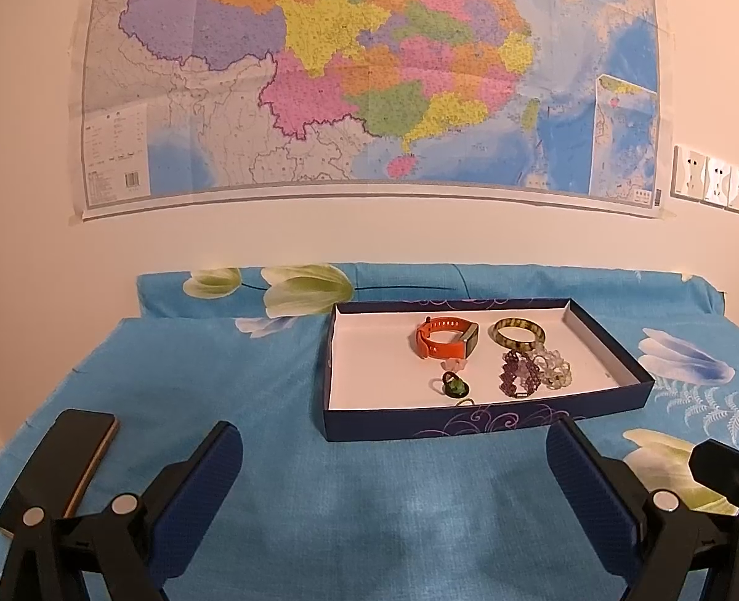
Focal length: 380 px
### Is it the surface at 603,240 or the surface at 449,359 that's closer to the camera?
The surface at 449,359

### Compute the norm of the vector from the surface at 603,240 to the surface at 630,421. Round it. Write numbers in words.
Thirty-three centimetres

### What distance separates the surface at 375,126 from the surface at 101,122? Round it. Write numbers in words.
Forty-two centimetres

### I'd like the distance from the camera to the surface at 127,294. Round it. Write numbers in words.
Fifty-three centimetres

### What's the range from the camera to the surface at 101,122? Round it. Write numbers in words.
Forty-two centimetres

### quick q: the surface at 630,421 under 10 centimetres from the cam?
No

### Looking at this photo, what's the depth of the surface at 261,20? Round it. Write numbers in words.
Thirty-eight centimetres

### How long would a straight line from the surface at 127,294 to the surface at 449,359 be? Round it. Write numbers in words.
Fifty-one centimetres

